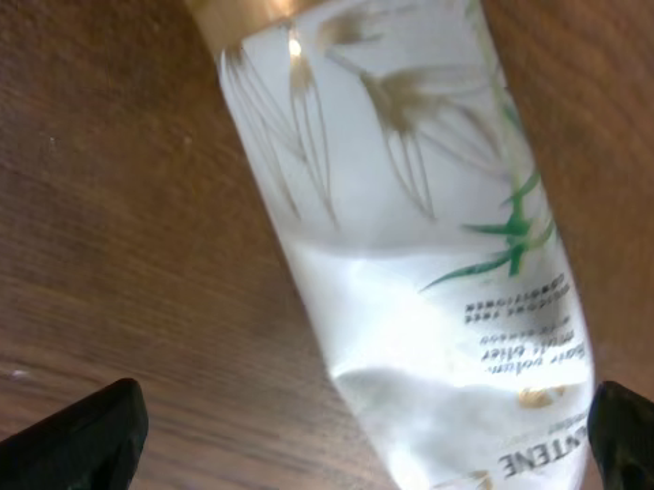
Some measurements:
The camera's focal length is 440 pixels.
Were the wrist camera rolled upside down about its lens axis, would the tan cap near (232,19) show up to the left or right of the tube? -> right
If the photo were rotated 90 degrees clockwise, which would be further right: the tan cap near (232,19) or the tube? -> the tan cap
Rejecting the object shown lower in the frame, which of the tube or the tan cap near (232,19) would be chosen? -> the tan cap
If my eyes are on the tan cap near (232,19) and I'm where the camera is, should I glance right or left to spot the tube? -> right
